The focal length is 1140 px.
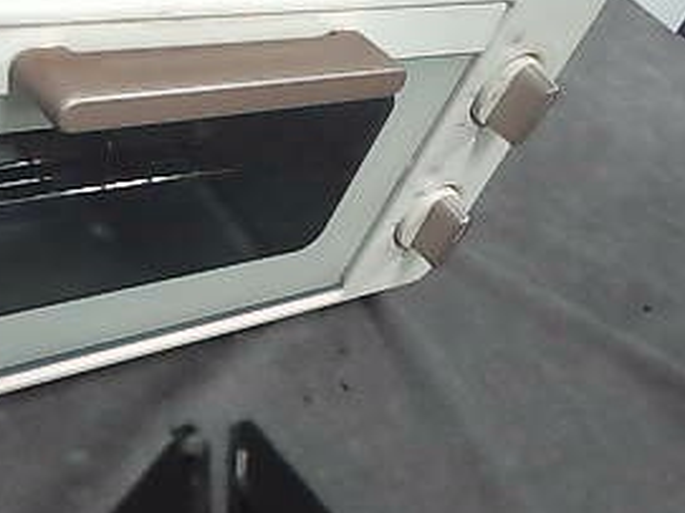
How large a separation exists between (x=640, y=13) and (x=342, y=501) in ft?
2.402

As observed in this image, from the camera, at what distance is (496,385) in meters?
0.599

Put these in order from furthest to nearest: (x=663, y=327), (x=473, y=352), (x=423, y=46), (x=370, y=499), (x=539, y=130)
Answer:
1. (x=539, y=130)
2. (x=663, y=327)
3. (x=473, y=352)
4. (x=370, y=499)
5. (x=423, y=46)

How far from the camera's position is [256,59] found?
347 mm

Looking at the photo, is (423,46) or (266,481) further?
(423,46)

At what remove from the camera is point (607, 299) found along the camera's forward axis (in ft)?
2.306

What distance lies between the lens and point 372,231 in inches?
20.46

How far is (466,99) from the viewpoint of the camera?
0.474 metres

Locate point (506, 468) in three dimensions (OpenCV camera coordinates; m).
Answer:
(0.076, 0.099, 0.557)

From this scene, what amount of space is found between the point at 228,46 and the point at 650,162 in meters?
0.574

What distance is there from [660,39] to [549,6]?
64.0cm

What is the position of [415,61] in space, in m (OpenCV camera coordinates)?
(0.027, -0.073, 0.432)

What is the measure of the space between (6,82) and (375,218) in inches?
9.21

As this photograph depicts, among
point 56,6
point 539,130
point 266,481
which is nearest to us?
point 266,481

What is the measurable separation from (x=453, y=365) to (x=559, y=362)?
0.072m

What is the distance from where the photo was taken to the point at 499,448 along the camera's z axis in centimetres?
56.4

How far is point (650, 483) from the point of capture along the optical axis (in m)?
0.595

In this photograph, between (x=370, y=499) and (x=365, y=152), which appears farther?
(x=370, y=499)

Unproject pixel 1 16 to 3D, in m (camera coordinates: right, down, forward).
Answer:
(-0.089, -0.063, 0.291)

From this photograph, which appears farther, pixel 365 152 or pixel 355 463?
pixel 355 463

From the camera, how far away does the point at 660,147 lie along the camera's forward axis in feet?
2.917

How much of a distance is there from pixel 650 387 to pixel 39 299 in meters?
0.371

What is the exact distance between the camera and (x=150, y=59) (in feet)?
1.062
